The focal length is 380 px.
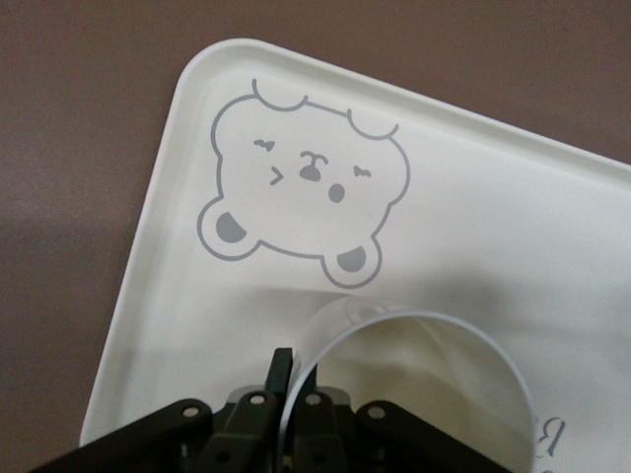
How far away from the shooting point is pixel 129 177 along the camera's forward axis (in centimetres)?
18.1

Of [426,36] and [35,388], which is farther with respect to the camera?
[426,36]

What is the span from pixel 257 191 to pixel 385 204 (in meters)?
0.066

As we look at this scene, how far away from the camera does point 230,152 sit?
0.612 ft

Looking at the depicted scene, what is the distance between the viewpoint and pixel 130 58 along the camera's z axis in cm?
18.3

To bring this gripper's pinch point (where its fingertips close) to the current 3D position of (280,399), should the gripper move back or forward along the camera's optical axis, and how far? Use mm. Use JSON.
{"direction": "back", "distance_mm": 35}

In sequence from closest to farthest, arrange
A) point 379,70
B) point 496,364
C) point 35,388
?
point 496,364 < point 35,388 < point 379,70

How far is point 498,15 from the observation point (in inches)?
8.58

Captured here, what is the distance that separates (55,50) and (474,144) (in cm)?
21.4

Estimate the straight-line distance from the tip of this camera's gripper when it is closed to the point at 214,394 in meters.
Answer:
0.045

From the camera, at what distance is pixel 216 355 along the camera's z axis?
183mm

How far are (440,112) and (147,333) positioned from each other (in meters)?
0.181

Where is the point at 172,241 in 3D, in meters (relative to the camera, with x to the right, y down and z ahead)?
(-0.069, 0.001, 0.181)

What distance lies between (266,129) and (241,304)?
3.44 inches

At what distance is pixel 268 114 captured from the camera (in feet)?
0.624

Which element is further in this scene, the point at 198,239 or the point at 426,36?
the point at 426,36

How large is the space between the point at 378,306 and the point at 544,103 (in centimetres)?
16.1

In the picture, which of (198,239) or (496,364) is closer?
(496,364)

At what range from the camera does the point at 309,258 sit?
0.192m

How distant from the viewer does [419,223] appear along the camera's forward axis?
203mm

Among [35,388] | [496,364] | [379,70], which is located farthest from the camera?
[379,70]

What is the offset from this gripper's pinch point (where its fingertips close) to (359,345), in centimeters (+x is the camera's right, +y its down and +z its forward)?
(3.1, -1.0, 2.8)

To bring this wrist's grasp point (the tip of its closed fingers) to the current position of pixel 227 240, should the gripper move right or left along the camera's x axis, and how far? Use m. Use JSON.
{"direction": "left", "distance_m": 0.034}

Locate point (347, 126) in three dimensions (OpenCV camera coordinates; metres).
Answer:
(0.015, -0.059, 0.197)

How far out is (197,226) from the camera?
0.600 feet

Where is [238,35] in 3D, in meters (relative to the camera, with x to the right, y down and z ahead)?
(-0.041, -0.104, 0.192)

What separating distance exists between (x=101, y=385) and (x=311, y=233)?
0.116m
